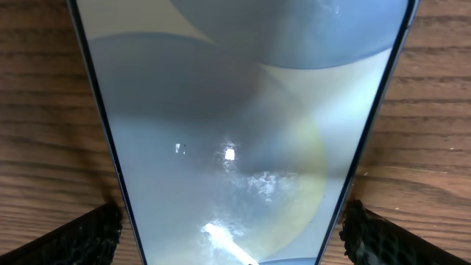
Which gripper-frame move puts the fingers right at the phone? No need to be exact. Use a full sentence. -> The gripper-frame move from the fingertips to the phone is 0 centimeters right, 6 centimeters up and 1 centimeter back.
